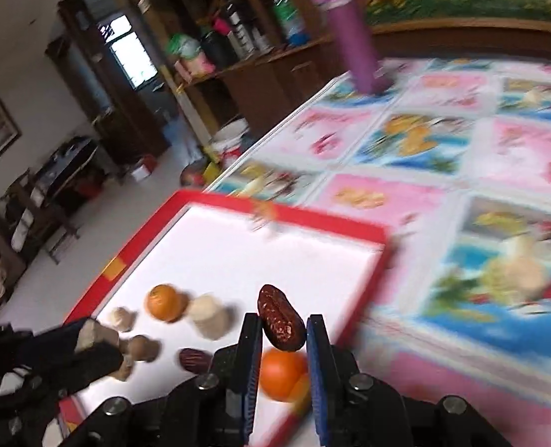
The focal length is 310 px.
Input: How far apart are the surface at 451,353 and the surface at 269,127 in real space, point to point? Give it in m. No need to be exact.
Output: Roughly 1.67 m.
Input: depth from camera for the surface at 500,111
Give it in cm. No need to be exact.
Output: Roughly 29 cm.
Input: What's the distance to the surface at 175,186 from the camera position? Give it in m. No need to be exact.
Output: Roughly 2.54 m.
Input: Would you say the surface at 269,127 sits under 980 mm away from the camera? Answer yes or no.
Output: No.
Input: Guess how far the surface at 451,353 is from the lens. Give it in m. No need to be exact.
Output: Roughly 0.14 m.
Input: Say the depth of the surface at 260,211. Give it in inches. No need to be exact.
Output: Roughly 11 in.
